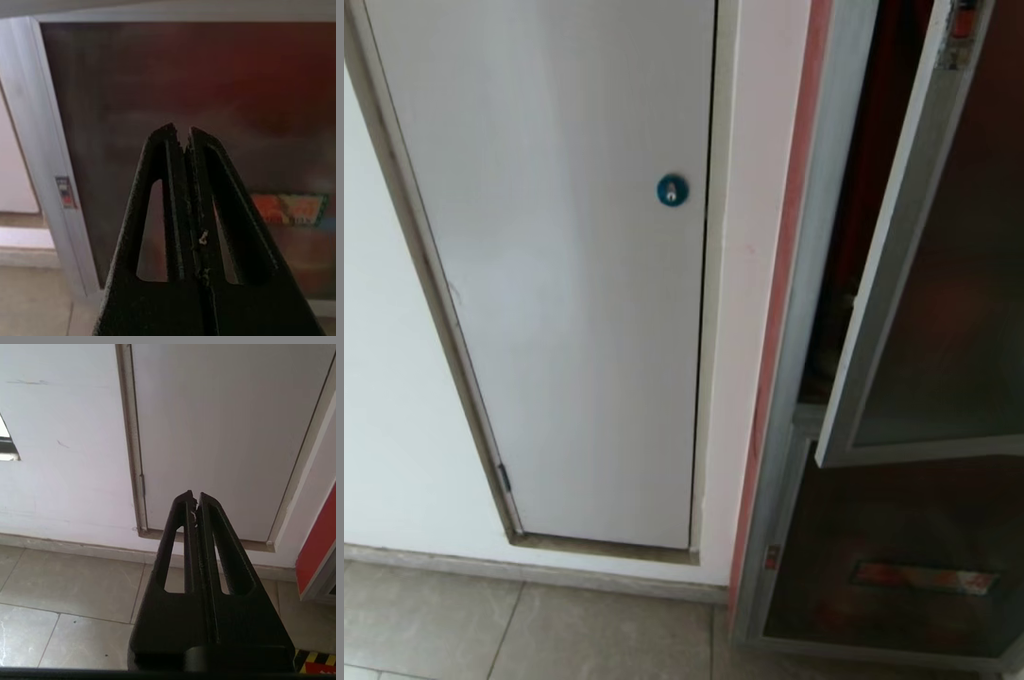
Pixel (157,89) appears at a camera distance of 61.4 cm.
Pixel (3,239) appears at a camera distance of 124.4 cm.
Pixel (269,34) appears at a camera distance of 54.4 cm.
